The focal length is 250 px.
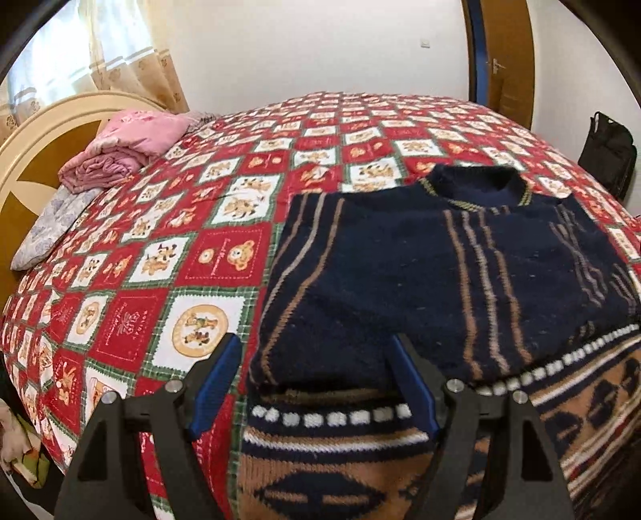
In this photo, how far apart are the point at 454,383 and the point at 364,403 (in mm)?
65

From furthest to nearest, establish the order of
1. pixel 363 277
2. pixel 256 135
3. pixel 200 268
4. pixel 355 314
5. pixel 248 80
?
1. pixel 248 80
2. pixel 256 135
3. pixel 200 268
4. pixel 363 277
5. pixel 355 314

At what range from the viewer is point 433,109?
64.5cm

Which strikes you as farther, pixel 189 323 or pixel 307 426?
pixel 189 323

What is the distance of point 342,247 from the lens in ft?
0.63

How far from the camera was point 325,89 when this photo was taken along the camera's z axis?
5.115 feet

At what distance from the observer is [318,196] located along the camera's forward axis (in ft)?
0.79

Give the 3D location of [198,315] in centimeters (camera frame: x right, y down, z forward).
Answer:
(-9.8, 3.7, 19.2)

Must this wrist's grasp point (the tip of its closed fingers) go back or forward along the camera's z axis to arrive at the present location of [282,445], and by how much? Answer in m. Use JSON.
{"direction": "back", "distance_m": 0.021}

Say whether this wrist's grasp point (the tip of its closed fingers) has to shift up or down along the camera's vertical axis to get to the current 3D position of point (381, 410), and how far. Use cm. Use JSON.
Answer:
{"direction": "down", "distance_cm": 4.1}

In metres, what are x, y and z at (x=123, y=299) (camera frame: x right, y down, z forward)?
(-0.216, 0.031, 0.217)

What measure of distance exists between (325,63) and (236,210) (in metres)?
1.93

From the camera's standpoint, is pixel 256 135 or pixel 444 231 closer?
pixel 444 231

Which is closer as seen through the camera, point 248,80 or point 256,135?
point 256,135

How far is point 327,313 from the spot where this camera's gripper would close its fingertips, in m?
0.02

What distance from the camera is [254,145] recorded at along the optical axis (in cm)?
49.4

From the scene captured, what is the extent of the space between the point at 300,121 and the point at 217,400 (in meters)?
0.73

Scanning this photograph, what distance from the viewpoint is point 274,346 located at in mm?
125

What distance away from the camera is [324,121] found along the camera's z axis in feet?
1.95

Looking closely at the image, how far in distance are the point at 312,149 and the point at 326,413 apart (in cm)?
45.4

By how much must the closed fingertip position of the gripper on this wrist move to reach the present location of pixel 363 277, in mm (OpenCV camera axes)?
(34, -31, 32)

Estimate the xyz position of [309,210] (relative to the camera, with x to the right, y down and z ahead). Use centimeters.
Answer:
(-0.4, -6.0, 23.1)

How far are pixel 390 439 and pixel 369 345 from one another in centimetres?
5.5

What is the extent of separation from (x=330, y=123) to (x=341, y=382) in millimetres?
637

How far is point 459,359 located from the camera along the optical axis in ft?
0.37

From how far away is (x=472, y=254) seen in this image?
0.528 feet

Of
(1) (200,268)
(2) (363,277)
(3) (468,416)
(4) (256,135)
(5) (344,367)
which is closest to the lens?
(3) (468,416)
